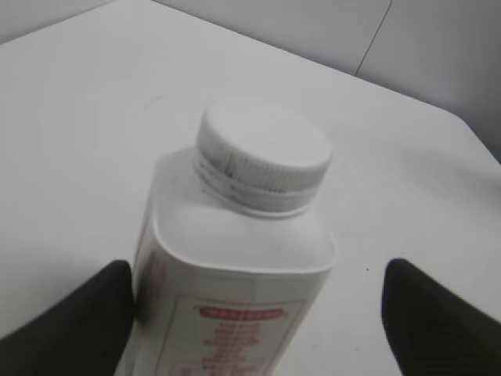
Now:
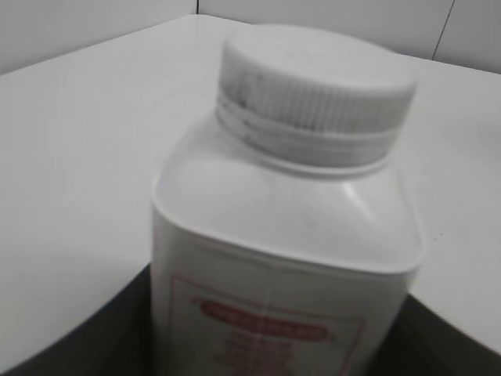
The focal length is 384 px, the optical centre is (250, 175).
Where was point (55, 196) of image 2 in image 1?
[76, 224]
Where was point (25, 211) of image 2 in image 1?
[52, 243]
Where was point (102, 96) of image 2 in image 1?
[76, 100]
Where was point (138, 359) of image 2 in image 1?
on the gripper
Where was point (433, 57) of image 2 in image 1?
[356, 73]
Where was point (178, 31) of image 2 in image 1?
[125, 18]
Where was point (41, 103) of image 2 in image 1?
[13, 105]
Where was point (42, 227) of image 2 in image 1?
[77, 260]
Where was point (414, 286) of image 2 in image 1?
hidden
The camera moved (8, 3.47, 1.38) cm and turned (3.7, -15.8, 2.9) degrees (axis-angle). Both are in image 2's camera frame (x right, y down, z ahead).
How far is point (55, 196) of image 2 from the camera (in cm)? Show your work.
In image 1: (76, 224)
Lens distortion: small
With the camera's turn undone = (76, 224) rotated by (-3.7, 15.8, -2.9) degrees = (194, 250)
Parallax in x = 194 − 55 = 139 px
Pixels from centre = 194 − 250 = -56 px
Depth = (focal length × move right − pixels from centre × move ahead) / parallax = (384 × 8 − (-56) × 1.38) / 139 = (3072 − (-77.28)) / 139 = 3149.28 / 139 = 22.7 cm
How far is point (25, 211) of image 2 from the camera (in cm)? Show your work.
In image 1: (52, 243)
Lens distortion: small
With the camera's turn undone = (52, 243) rotated by (-3.7, 15.8, -2.9) degrees = (174, 268)
Parallax in x = 174 − 25 = 149 px
Pixels from centre = 174 − 250 = -76 px
Depth = (focal length × move right − pixels from centre × move ahead) / parallax = (384 × 8 − (-76) × 1.38) / 149 = (3072 − (-104.88)) / 149 = 3176.88 / 149 = 21.3 cm
